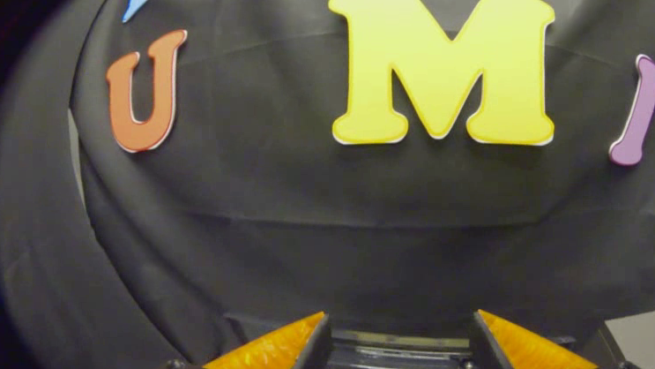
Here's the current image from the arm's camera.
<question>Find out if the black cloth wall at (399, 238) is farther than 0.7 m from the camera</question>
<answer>No.</answer>
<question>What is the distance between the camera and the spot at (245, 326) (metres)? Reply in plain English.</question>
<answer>That's 0.712 m.</answer>
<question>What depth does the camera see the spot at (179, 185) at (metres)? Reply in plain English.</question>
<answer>Depth: 0.565 m.</answer>
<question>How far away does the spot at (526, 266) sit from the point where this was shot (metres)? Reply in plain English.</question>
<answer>It's 0.451 m away.</answer>
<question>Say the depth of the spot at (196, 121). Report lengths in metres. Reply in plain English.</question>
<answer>0.505 m or so.</answer>
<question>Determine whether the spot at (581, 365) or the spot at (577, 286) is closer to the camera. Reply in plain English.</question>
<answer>The spot at (581, 365) is nearer the lens.</answer>
